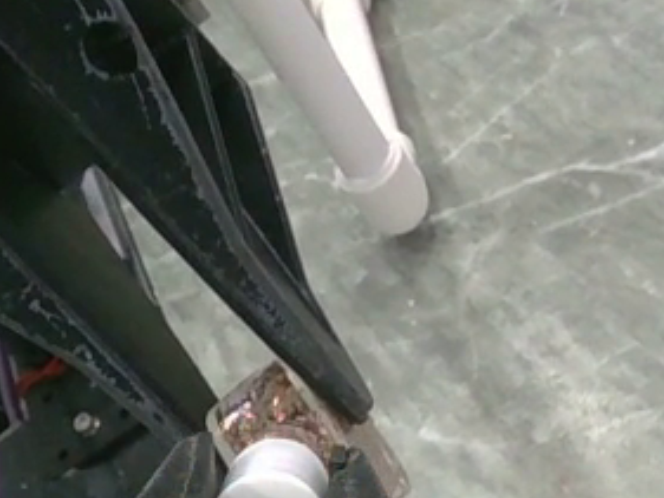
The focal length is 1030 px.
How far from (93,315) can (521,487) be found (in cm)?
28.0

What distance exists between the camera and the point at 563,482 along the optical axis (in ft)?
1.345

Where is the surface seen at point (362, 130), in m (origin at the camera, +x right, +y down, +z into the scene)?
(0.013, -0.051, 0.453)

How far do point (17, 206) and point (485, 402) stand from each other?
0.301 m

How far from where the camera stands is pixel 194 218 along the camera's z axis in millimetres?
170

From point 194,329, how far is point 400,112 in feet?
0.528

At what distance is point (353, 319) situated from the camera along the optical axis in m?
0.501

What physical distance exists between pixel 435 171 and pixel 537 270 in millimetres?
85

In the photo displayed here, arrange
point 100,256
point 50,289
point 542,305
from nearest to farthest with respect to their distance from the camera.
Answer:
point 50,289 < point 100,256 < point 542,305

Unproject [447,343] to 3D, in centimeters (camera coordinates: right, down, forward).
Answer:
(5.3, 4.4, 47.0)

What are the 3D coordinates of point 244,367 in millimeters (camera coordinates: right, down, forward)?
(-44, 60, 514)

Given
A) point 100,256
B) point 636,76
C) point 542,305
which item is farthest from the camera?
point 636,76

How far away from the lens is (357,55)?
1.809 feet

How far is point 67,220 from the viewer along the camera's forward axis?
0.199 meters

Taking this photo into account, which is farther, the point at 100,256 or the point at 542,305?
the point at 542,305

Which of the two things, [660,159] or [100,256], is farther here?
[660,159]

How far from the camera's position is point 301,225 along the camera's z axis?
0.549 metres

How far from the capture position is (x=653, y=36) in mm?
512

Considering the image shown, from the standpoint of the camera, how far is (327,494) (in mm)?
130

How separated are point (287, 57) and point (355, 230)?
13.8 centimetres

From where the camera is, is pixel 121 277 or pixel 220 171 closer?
pixel 220 171

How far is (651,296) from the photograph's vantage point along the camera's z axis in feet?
1.438

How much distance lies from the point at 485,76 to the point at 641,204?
123 mm
